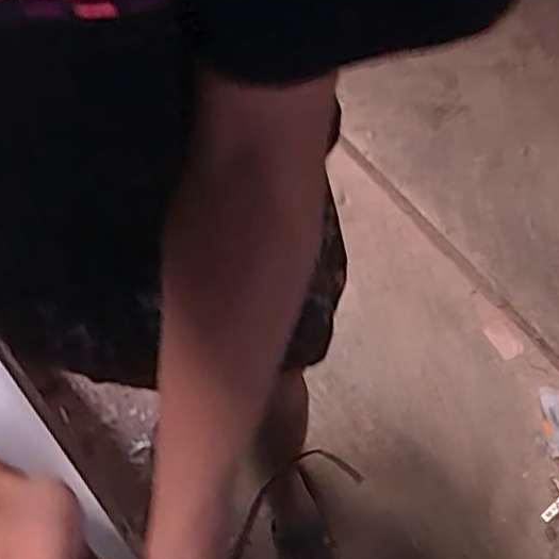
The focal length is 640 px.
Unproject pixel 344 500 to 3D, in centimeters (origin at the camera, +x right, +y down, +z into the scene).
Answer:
(12.7, 44.2, 121.5)

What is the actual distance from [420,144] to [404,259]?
0.281m

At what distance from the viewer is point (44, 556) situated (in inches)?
10.50

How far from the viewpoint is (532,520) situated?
116.7cm

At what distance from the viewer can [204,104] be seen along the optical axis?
0.295m

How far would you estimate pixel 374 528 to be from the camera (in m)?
1.187

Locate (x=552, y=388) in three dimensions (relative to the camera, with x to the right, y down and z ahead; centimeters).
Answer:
(57.5, 22.3, 126.1)

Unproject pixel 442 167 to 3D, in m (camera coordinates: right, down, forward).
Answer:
(0.386, -0.252, 1.537)

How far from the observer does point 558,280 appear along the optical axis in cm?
137.8

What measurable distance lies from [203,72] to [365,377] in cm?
114.4

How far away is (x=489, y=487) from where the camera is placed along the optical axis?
1225 mm

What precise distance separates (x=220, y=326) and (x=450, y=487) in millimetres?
1057

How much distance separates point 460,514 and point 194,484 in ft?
3.386

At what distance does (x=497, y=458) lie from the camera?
1.246 metres

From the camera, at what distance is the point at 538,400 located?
4.158ft

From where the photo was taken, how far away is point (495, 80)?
1698 mm
